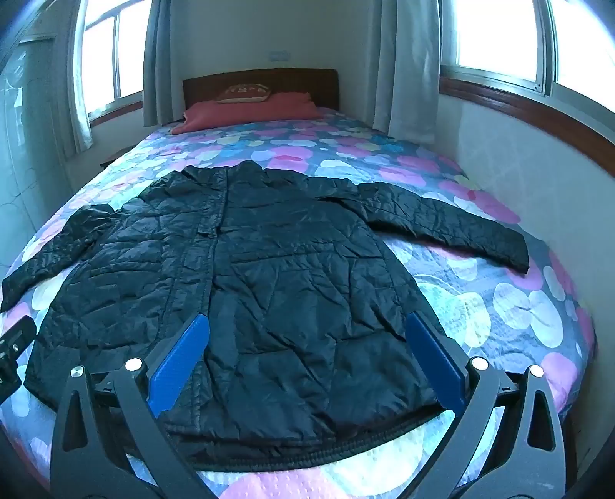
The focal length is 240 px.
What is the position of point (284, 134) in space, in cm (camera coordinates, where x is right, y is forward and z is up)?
(-10.9, 94.0, 50.6)

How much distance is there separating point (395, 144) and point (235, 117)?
0.969m

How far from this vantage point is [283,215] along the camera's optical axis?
38.6 cm

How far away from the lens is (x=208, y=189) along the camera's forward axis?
1.535 ft

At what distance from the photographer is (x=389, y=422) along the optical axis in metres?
0.153

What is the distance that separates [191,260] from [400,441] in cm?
31.5

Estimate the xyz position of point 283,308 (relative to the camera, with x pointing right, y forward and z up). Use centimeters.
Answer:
(-2.7, 24.3, -5.9)

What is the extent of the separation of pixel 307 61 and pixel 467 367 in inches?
82.82

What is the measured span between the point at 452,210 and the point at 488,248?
0.122 m

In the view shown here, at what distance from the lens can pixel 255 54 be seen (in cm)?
135.2

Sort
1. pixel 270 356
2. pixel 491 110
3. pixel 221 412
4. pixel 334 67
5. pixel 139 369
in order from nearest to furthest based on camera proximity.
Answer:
pixel 139 369, pixel 221 412, pixel 270 356, pixel 491 110, pixel 334 67

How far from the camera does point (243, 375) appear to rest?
0.606ft

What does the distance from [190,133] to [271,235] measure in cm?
126.5

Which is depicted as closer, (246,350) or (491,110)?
(246,350)

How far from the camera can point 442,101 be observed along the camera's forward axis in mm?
651

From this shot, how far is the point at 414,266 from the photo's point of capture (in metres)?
0.333

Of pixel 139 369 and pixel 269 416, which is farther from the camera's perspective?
pixel 269 416

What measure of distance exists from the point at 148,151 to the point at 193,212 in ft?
2.907

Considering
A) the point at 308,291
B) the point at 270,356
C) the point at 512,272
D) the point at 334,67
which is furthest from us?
the point at 334,67

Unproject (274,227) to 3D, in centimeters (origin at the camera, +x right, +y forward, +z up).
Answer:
(-5.3, 35.4, 3.6)

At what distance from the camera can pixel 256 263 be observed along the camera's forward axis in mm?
289

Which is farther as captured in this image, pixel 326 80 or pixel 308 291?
pixel 326 80

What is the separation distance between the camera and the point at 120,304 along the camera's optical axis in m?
0.216
